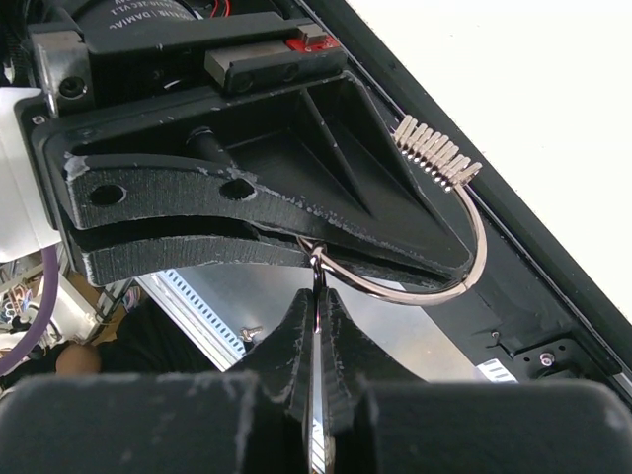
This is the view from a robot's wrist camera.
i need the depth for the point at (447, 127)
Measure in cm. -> About 38.0 cm.
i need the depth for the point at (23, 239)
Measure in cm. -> About 13.8 cm.
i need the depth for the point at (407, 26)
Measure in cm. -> About 35.4 cm.
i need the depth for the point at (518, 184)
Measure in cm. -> About 37.1 cm.
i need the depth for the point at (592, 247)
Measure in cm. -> About 36.7 cm.
